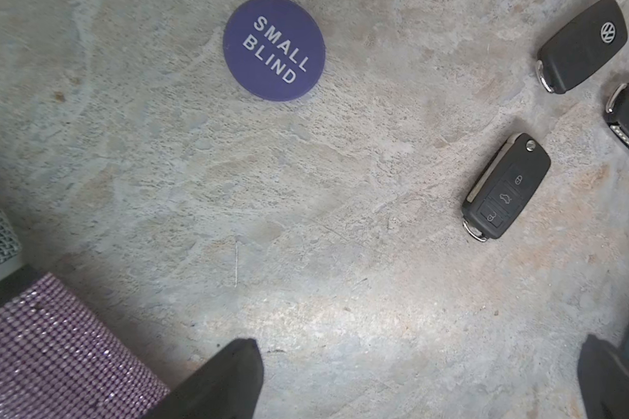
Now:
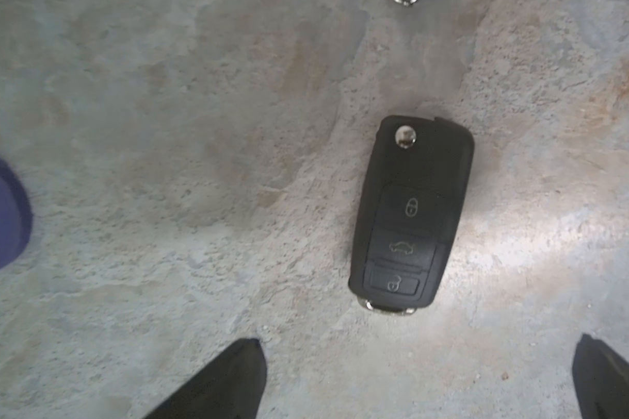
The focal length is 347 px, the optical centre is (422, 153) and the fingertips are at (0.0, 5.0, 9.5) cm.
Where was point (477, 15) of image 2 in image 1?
[562, 111]
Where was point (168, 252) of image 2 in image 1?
[373, 145]
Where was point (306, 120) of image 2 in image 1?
[478, 115]
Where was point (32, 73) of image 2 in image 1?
[372, 16]
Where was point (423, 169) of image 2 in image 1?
[531, 164]
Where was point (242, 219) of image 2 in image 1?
[421, 147]
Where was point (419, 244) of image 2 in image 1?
[513, 200]
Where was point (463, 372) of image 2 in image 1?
[478, 300]
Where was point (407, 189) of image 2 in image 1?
[520, 170]
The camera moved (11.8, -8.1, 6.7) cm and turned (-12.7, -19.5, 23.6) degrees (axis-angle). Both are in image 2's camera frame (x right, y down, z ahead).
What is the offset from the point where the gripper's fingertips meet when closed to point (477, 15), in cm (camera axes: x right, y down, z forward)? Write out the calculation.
Match in image 1: (562, 111)
Lens distortion: small
Without the rotation = (562, 111) rotated by (12.7, 19.5, -23.6) degrees = (685, -90)
Parallax in x = 685 − 477 = 208 px
Pixels from centre = 685 − 422 = 263 px
Depth = (focal length × move right − pixels from centre × move ahead) ÷ parallax = (347 × 11.8 − 263 × 6.7) ÷ 208 = (4094.6 − 1762.1) ÷ 208 = 2332.5 ÷ 208 = 11.2 cm
Right of the camera ≈ 1.8 cm
Down from the camera ≈ -4.2 cm
From the fingertips = (right, down, depth) − fingertips = (1.8, -4.2, 11.2) − (0.0, 5.0, 9.5) = (1.8, -9.2, 1.7) cm
Is that point where the fingertips would close? no
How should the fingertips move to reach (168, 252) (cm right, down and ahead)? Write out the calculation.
Match in image 1: (373, 145)
Lens distortion: small
Without the rotation = (373, 145) rotated by (12.7, 19.5, -23.6) degrees = (474, 64)
Parallax in x = 474 − 168 = 306 px
Pixels from centre = 474 − 422 = 52 px
Depth = (focal length × move right − pixels from centre × move ahead) ÷ parallax = (347 × 11.8 − 52 × 6.7) ÷ 306 = (4094.6 − 348.4) ÷ 306 = 3746.2 ÷ 306 = 12.2 cm
Right of the camera ≈ -8.9 cm
Down from the camera ≈ 3.3 cm
From the fingertips = (right, down, depth) − fingertips = (-8.9, 3.3, 12.2) − (0.0, 5.0, 9.5) = (-8.9, -1.7, 2.7) cm
Is that point where the fingertips would close? no
